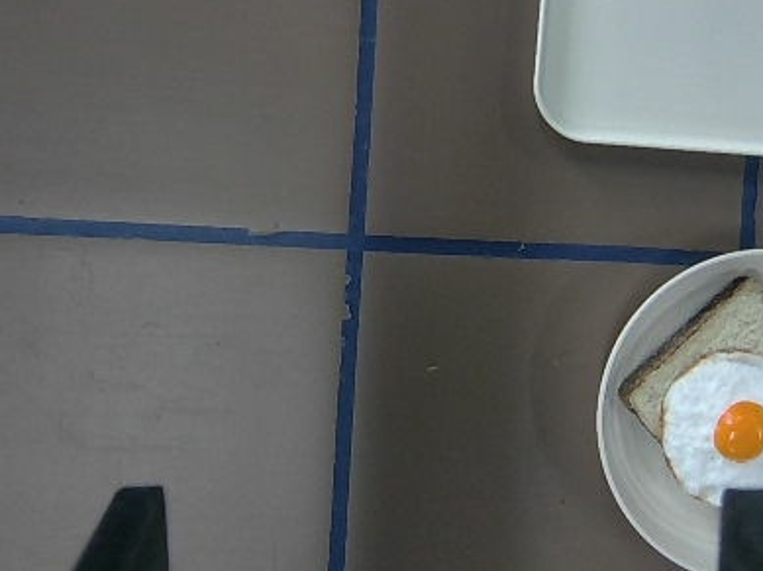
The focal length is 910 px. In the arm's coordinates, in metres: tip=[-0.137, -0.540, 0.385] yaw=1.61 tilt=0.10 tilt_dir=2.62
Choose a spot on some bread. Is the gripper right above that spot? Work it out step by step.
Bread: pixel (738, 318)
Going straight down, the gripper lands at: (355, 264)
Error right in the picture ≈ 0.227 m
Error up in the picture ≈ -0.035 m
Picture right, in the arm's axes = (cos(yaw), sin(yaw)) = (cos(1.61), sin(1.61)) = (-0.039, 0.999)
Picture up, in the arm's axes = (-sin(yaw), cos(yaw)) = (-0.999, -0.039)
Move = error right · picture right + error up · picture up = 0.227 · (-0.039, 0.999) + (-0.035) · (-0.999, -0.039) = (0.026, 0.228) m
Target = tip + move = (-0.137, -0.540) + (0.026, 0.228) = (-0.111, -0.312) m
Length of the move = √(0.026² + 0.228²) = 0.229 m
Lined up (within 0.02 m)? 0.229 ≥ 0.02, so no
